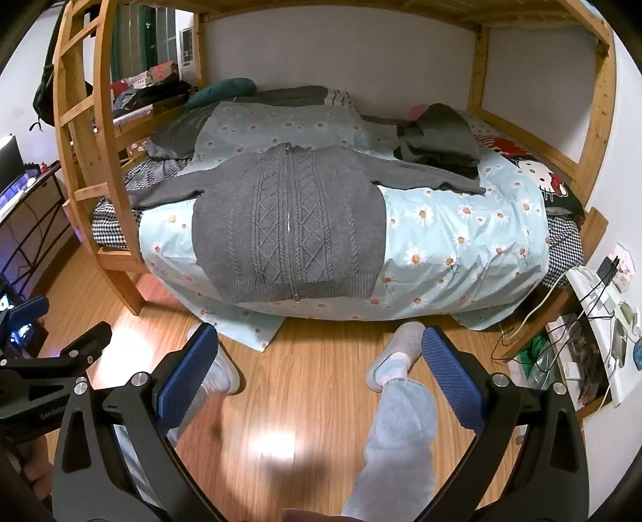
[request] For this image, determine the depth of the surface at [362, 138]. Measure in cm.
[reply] 97.1cm, roughly.
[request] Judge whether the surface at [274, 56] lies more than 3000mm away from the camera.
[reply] No.
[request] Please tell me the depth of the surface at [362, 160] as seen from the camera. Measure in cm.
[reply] Around 77.9cm.
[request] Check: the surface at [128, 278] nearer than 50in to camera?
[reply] Yes.
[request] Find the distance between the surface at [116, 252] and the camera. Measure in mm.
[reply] Close to 633mm.
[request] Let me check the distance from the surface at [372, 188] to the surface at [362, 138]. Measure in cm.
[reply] Around 45.2cm.
